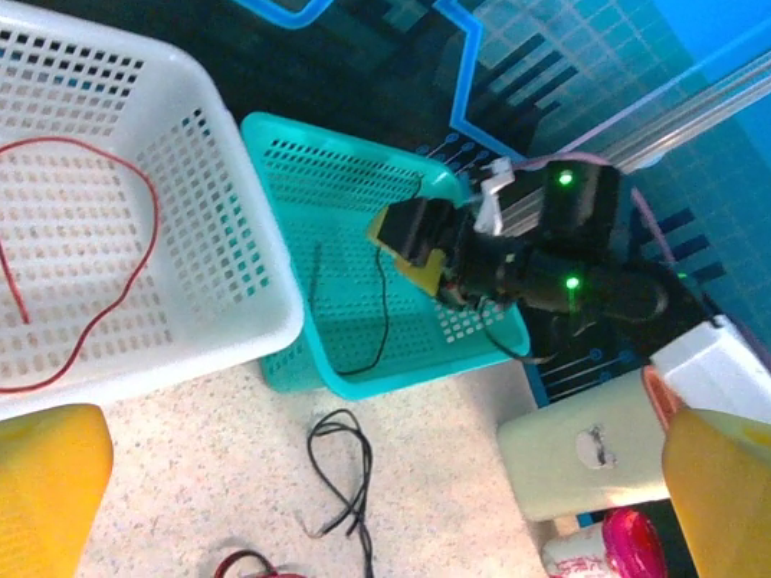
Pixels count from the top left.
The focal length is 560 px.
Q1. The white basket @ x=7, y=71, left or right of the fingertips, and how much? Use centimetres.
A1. Best guess: 26 centimetres to the left.

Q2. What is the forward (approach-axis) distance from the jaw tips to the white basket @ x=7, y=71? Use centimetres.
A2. I'd say 32 centimetres.

